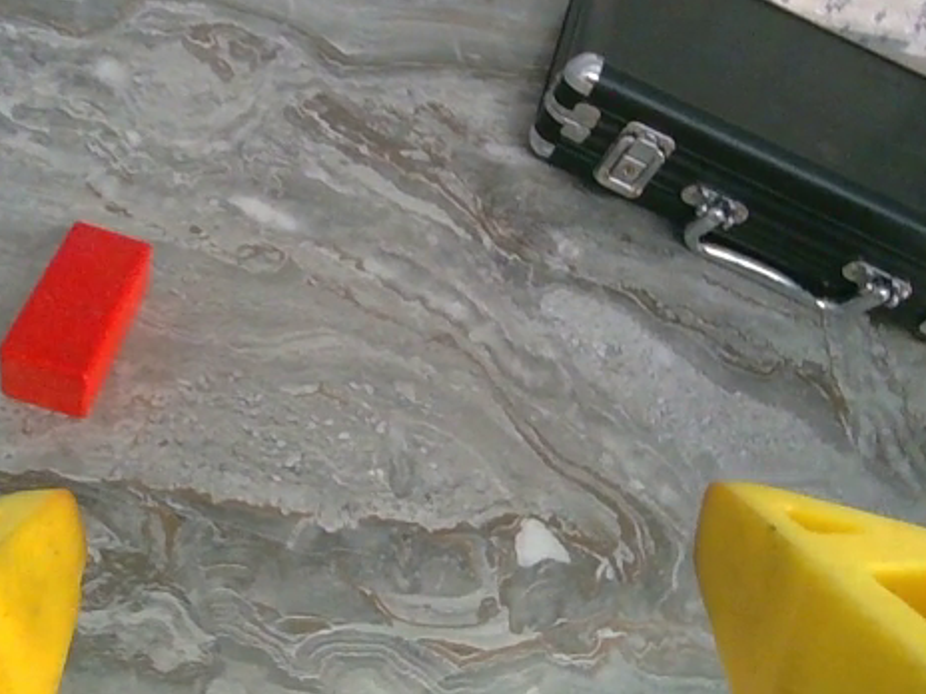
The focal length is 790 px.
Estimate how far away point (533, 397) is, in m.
0.333
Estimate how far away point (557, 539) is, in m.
0.294
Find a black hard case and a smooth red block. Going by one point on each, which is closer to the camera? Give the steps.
Black hard case: at (855, 156), depth ≈ 41.2 cm
Smooth red block: at (56, 353), depth ≈ 24.9 cm
Depths: 24.9 < 41.2
Answer: smooth red block
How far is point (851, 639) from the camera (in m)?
0.065
